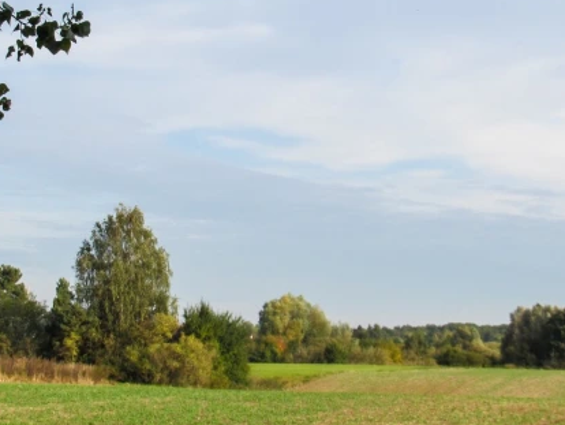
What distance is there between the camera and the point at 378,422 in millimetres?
24973

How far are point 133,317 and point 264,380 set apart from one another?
10875 millimetres

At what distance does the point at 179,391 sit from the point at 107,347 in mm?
10160

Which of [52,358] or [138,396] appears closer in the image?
[138,396]

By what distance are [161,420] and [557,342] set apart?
2508 inches

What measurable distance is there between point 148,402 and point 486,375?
1507 inches

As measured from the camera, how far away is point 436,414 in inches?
1115

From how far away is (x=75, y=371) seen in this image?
46073 millimetres

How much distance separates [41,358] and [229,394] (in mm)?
15150

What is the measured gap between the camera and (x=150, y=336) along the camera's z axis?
158ft

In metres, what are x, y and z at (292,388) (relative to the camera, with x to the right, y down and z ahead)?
(0.59, 10.95, 52.17)

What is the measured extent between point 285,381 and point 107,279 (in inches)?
567

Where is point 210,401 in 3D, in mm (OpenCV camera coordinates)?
(-2901, 7532, 33359)

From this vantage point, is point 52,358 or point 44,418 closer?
point 44,418

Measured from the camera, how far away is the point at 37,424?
2165cm

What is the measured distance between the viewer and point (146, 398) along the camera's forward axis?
34.2 m

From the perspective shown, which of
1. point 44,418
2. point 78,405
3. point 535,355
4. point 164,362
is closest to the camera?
point 44,418

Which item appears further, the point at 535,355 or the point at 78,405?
the point at 535,355

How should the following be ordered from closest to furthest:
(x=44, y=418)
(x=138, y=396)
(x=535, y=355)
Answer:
1. (x=44, y=418)
2. (x=138, y=396)
3. (x=535, y=355)

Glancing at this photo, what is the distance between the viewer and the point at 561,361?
7965cm

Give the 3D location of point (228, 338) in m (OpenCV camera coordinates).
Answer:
(-3.33, 7.65, 50.68)

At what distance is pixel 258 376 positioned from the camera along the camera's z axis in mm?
57703

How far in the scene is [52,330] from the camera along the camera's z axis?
51121 millimetres
